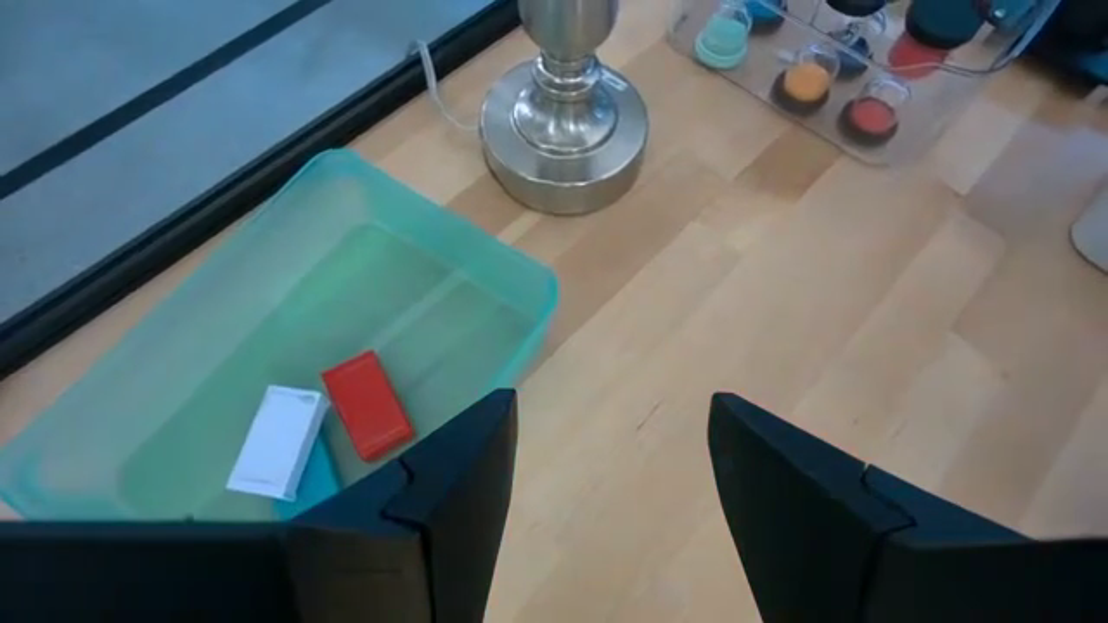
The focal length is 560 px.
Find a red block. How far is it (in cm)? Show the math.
Position in the image: (369, 404)
Endpoints: (341, 420), (395, 393)
Apparent span = sqrt((395 - 341)**2 + (420 - 393)**2) = 60 px
Physical span ~ 3.6 cm
Depth = focal length * physical span / apparent span = 560 * 3.6 / 60 = 33.6 cm
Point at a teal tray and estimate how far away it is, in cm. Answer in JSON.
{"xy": [518, 303], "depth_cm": 38.9}
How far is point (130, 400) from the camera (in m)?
0.325
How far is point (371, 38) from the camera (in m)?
1.663
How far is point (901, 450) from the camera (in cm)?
35.9
